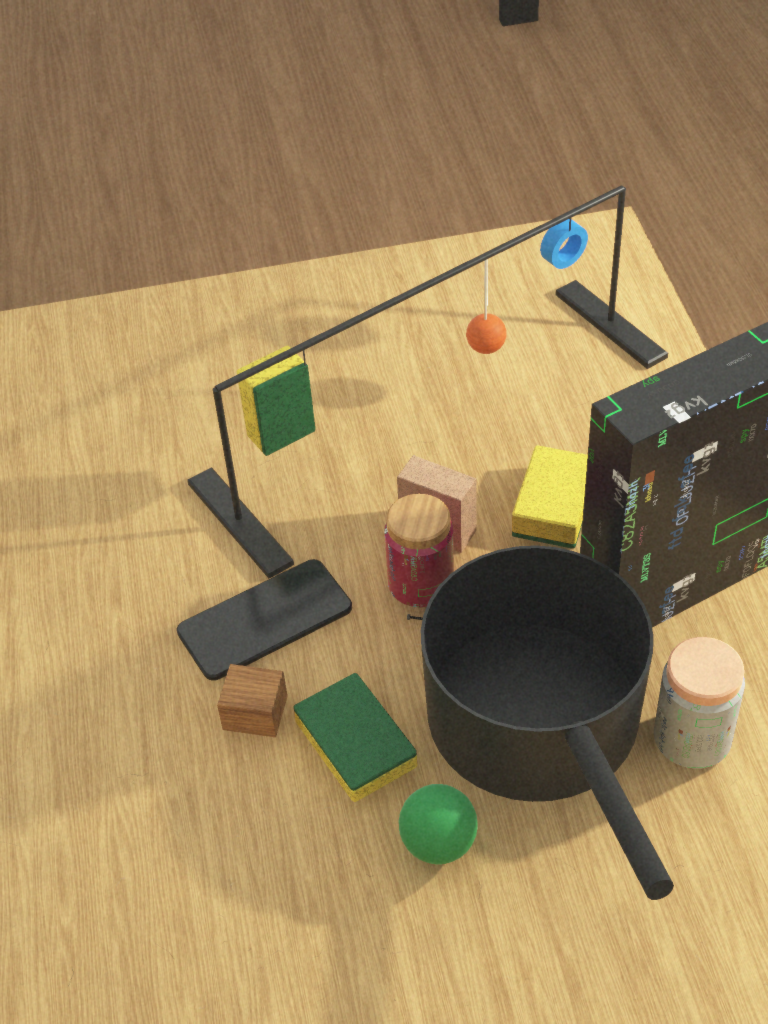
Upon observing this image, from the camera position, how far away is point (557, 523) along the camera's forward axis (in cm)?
150.5

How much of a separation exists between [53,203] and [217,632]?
7.415ft

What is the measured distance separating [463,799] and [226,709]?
0.780ft

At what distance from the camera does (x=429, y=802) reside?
1265mm

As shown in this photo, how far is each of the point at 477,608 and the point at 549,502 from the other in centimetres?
16.2

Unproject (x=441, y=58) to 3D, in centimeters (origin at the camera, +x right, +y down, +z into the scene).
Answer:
(14.4, -113.4, 381.4)

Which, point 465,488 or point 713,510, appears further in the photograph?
point 465,488

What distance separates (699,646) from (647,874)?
0.797 feet

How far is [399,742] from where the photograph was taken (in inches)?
53.27

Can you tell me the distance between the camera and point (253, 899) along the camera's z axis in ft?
4.219

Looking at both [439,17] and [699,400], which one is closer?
[699,400]

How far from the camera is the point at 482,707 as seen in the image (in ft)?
4.592

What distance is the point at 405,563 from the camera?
1.433 m

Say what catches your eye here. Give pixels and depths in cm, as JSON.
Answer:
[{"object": "block", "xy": [252, 700], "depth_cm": 137.0}, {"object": "sponge", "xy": [355, 737], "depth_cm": 135.9}]

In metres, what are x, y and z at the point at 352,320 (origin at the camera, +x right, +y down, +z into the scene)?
(-0.030, -0.185, 1.475)

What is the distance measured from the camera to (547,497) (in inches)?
60.12

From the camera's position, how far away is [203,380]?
5.624 feet

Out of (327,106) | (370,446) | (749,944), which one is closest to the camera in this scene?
(749,944)
